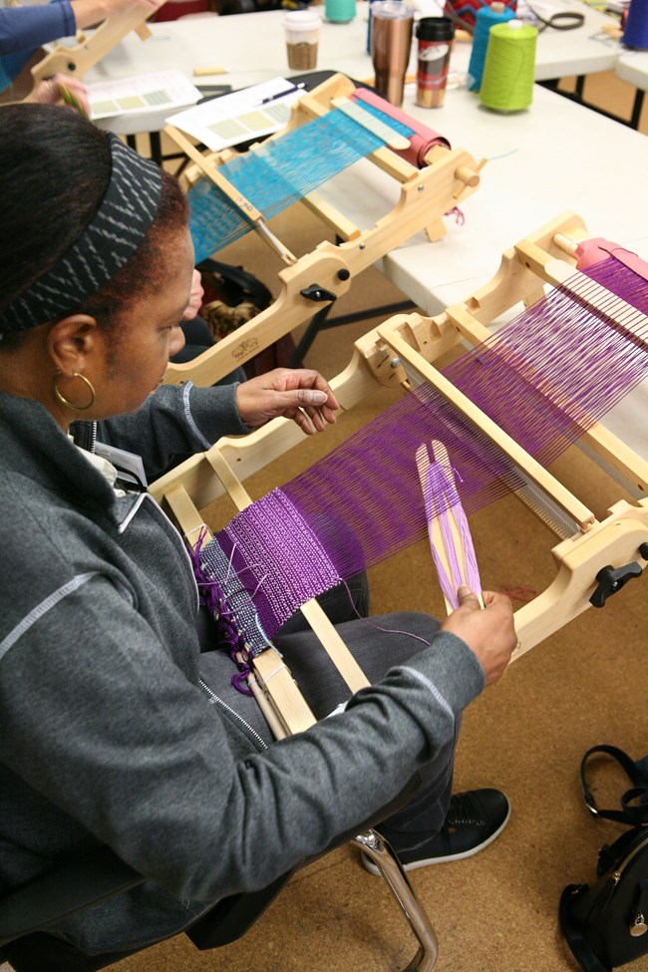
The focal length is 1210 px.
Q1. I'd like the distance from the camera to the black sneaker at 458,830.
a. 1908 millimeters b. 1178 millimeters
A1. a. 1908 millimeters

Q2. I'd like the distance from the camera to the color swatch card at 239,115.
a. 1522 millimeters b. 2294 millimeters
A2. b. 2294 millimeters

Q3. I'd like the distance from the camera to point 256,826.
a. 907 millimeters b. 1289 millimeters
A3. b. 1289 millimeters

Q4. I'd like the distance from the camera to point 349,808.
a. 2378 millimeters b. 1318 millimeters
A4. b. 1318 millimeters

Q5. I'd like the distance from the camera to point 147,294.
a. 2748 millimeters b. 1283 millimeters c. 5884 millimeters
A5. b. 1283 millimeters

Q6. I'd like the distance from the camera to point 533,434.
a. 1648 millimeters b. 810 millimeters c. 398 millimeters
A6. a. 1648 millimeters

